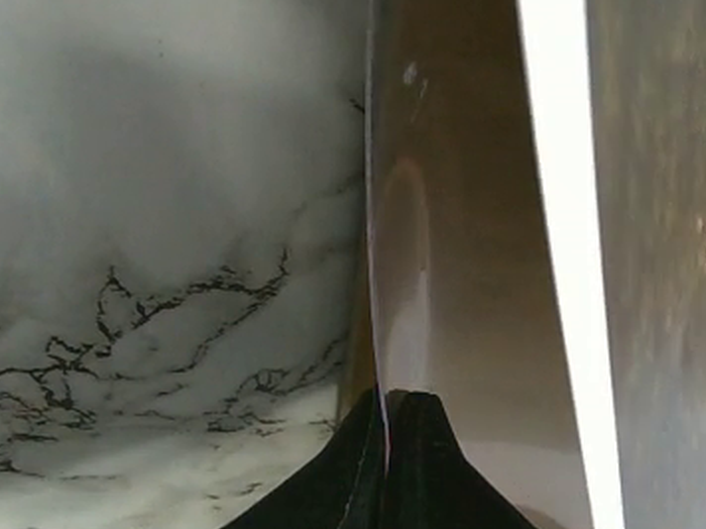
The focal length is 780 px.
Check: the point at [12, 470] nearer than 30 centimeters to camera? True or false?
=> True.
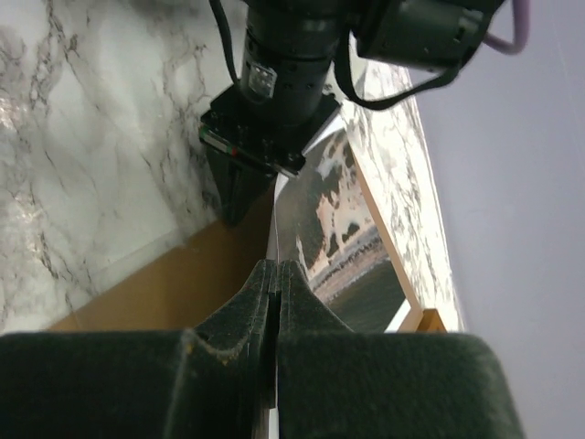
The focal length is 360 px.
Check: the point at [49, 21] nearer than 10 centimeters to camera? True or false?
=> False.
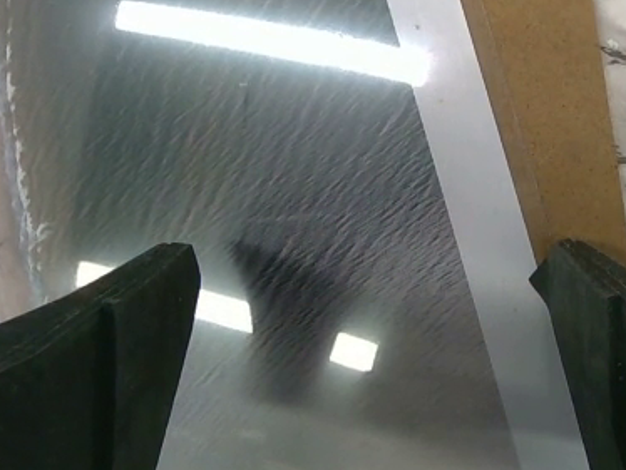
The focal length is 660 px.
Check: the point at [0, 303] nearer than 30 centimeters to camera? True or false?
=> True.
